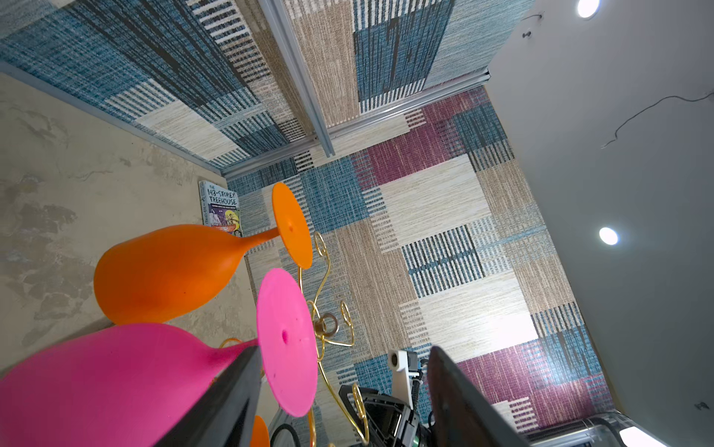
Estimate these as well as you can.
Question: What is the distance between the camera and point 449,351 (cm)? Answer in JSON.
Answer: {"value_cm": 76.5}

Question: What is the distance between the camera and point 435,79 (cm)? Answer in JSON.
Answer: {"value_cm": 78.5}

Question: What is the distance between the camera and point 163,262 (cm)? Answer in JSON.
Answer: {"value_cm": 20.8}

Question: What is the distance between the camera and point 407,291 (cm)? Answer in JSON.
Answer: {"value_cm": 79.5}

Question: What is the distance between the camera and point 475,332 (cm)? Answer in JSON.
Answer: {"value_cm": 76.1}

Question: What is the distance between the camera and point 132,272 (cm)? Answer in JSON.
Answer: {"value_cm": 20.7}

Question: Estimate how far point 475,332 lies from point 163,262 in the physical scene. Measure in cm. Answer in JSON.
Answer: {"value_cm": 83.8}

